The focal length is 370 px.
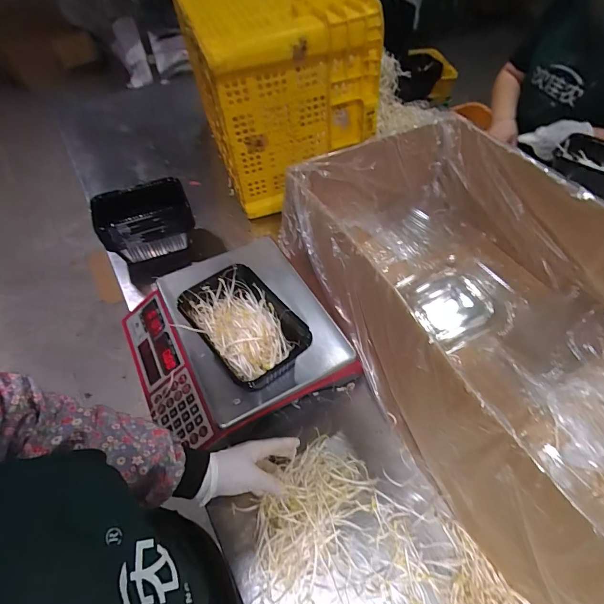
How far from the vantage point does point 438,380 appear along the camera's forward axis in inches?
17.99

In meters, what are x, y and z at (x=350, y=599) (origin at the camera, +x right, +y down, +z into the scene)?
(0.059, 0.360, 0.448)

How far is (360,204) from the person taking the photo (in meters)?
0.828

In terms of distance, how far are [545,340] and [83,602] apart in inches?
26.71

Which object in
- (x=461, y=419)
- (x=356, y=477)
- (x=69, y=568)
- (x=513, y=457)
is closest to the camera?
(x=69, y=568)

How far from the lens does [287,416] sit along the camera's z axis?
60.7cm

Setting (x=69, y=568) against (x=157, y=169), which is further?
(x=157, y=169)

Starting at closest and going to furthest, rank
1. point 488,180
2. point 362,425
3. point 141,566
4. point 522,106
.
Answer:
point 141,566
point 362,425
point 488,180
point 522,106

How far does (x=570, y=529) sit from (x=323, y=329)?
1.182 feet

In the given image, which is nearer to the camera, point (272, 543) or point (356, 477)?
point (272, 543)

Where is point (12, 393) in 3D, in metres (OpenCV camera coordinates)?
(-0.270, 0.085, 0.345)

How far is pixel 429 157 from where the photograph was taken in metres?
0.830

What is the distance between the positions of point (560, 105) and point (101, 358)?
1.814 m

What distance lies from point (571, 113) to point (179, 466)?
1.144 m

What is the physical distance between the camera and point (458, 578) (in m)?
0.460

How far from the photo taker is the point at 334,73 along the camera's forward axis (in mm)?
702

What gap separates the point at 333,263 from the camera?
1.970ft

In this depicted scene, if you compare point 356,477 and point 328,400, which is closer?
point 356,477

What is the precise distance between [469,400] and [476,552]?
8.51 inches

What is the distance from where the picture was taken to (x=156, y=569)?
0.930 ft

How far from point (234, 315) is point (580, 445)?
1.782 ft

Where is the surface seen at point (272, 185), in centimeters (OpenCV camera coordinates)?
(-6.7, -26.5, 84.6)

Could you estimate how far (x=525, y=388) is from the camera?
0.601 metres
